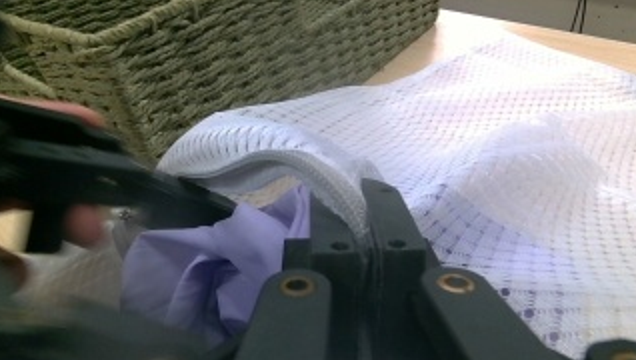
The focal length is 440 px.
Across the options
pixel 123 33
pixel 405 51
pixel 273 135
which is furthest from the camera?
pixel 405 51

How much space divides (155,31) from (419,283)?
201mm

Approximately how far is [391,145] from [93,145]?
18.8 centimetres

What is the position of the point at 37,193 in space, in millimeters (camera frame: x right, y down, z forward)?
(-94, 4, 144)

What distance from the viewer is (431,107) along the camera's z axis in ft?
1.076

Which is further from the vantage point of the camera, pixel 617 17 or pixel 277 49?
pixel 617 17

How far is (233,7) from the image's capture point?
0.256 metres

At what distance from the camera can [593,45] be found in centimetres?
41.3

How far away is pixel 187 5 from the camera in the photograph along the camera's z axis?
0.755 feet

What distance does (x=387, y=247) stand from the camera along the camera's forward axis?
7.9cm

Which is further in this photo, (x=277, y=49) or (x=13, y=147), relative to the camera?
(x=277, y=49)

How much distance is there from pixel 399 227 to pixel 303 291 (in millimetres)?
26

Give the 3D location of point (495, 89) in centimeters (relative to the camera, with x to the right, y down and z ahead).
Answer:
(14.0, -7.2, 34.7)

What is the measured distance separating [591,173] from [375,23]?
0.707ft

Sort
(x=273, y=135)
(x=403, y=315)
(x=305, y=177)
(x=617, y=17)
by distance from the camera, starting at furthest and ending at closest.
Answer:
1. (x=617, y=17)
2. (x=273, y=135)
3. (x=305, y=177)
4. (x=403, y=315)

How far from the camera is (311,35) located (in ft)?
1.049

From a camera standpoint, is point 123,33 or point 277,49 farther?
point 277,49

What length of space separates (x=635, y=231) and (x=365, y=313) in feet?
0.660

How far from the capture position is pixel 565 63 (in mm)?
373

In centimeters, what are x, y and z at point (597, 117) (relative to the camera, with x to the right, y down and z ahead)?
(19.6, -4.4, 30.6)

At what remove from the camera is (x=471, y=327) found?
60mm

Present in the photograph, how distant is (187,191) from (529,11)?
1.474 m

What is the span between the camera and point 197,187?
6.39 inches
